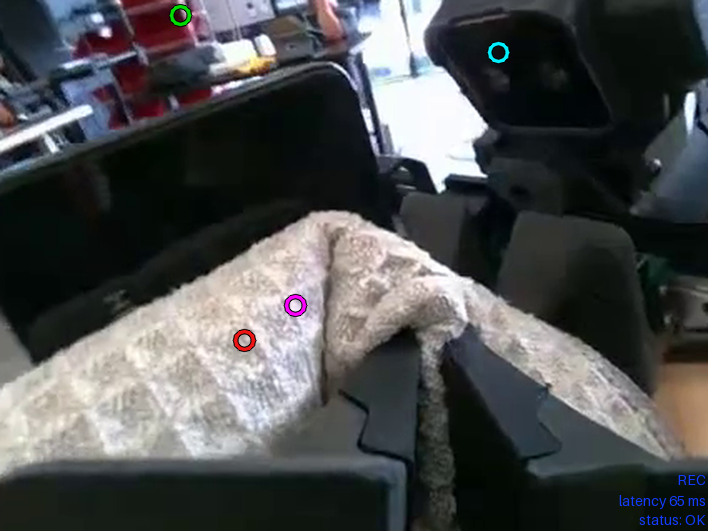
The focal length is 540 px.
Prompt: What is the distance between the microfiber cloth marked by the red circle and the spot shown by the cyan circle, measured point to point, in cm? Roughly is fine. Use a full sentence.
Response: The segment joining the microfiber cloth marked by the red circle and the spot shown by the cyan circle has a length of 10 centimeters.

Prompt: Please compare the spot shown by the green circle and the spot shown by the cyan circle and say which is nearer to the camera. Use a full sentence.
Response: In the comparison between the spot shown by the green circle and the spot shown by the cyan circle, the closer to the camera is the spot shown by the cyan circle.

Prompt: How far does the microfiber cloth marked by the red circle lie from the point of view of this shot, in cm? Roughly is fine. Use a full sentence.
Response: The camera is separated from the microfiber cloth marked by the red circle by 10 centimeters.

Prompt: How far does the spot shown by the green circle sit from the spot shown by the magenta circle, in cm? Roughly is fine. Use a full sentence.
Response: The spot shown by the magenta circle and the spot shown by the green circle sit about 400 centimeters from each other.

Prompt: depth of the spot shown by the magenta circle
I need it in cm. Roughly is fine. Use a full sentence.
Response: The distance between the lens and the spot shown by the magenta circle is 10 centimeters.

